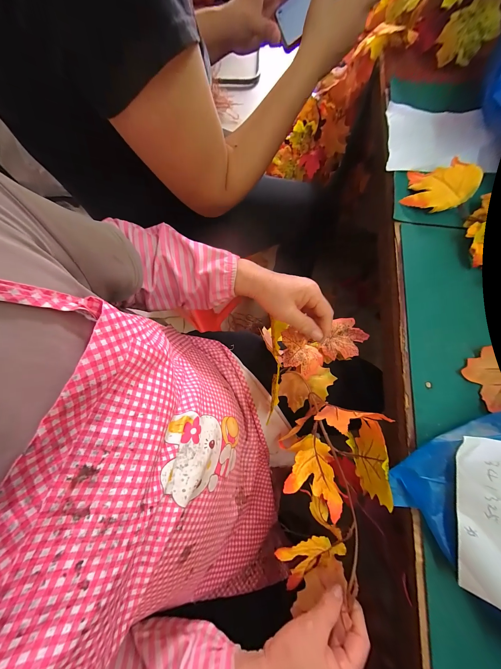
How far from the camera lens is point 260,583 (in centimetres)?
36.5

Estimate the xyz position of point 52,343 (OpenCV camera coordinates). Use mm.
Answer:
(-111, 5, 130)

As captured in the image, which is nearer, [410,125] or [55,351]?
[55,351]

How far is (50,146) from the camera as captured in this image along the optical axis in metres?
0.310

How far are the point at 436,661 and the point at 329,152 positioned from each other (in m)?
0.997

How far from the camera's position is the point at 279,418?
1.250ft

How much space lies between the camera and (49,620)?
4.29 inches

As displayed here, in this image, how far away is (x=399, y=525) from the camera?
266 mm

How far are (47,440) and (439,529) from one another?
1.122ft

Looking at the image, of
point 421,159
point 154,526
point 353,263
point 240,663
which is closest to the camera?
point 154,526

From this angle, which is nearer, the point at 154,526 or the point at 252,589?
the point at 154,526

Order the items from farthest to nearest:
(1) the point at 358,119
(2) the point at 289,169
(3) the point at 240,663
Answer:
(2) the point at 289,169
(1) the point at 358,119
(3) the point at 240,663

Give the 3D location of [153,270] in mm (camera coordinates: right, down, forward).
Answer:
(-121, -79, 289)

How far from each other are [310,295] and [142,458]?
0.791 ft

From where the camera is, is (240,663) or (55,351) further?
(240,663)

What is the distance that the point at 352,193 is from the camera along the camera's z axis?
82.3 centimetres

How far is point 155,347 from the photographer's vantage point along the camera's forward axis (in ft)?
0.568

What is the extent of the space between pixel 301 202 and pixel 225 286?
0.498 metres

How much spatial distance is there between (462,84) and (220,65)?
1777mm

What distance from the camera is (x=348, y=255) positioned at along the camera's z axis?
1027 mm

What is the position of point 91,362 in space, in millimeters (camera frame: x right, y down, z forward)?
(-86, 15, 126)

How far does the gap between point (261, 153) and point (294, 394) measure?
0.380 meters

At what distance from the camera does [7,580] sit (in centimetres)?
10.0
